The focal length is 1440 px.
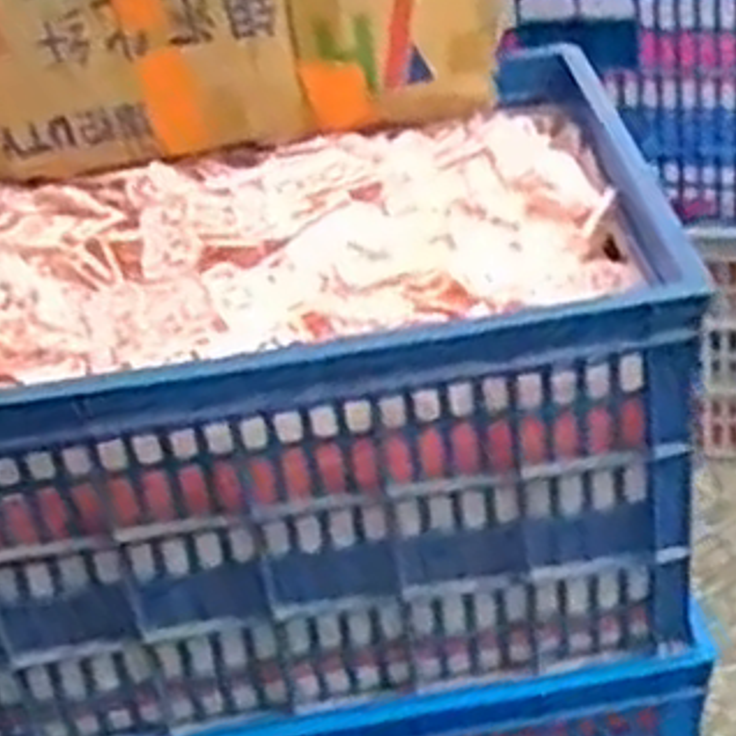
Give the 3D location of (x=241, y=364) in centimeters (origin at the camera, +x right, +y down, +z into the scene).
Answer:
(-9.8, -0.3, 115.2)

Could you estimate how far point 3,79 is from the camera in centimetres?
142.6

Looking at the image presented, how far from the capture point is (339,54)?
142.5cm

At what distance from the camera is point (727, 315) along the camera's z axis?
6.781 ft

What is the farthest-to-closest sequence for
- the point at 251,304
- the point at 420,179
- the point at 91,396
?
the point at 420,179, the point at 251,304, the point at 91,396

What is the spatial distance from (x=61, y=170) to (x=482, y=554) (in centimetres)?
58.6

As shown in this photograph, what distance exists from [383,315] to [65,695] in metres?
0.44

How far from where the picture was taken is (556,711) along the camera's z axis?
53.91 inches

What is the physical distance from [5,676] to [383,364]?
0.44 m

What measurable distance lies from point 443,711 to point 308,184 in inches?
20.41

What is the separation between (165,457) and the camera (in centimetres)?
120.1

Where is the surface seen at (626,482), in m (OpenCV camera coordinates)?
(0.224, 0.100, 1.244)

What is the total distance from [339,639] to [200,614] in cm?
12.6

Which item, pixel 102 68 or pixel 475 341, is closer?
pixel 475 341

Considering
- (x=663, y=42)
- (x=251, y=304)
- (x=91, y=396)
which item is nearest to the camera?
(x=91, y=396)

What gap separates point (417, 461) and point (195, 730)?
1.159 ft

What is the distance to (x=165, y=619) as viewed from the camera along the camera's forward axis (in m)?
1.29

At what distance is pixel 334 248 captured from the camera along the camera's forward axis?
130.5cm

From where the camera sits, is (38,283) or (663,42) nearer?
(38,283)

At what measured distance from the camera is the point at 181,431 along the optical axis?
3.879 feet

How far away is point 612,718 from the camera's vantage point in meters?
1.38

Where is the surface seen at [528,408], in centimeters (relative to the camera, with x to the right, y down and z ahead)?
(13.3, 3.3, 118.7)
